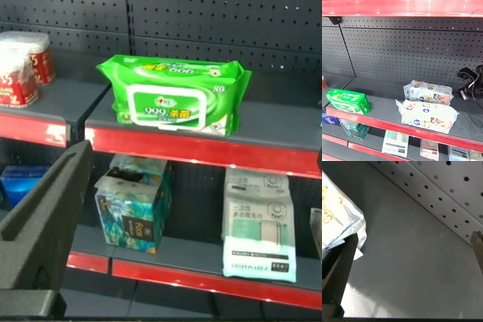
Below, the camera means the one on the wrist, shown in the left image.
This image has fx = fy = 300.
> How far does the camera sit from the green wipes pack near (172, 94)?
41.1cm
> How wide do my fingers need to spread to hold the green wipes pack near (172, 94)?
10.5cm
